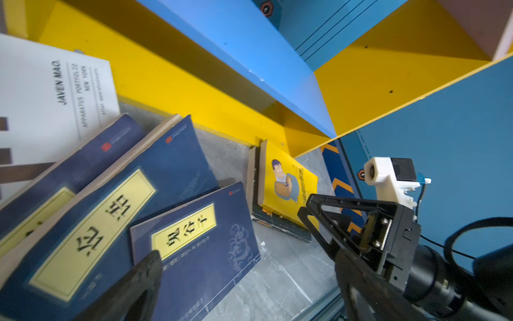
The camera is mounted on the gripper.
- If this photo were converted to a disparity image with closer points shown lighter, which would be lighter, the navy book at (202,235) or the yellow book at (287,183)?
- the navy book
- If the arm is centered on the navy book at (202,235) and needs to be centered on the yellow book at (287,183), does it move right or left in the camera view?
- right
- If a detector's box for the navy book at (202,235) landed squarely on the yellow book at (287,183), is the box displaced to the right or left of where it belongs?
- right
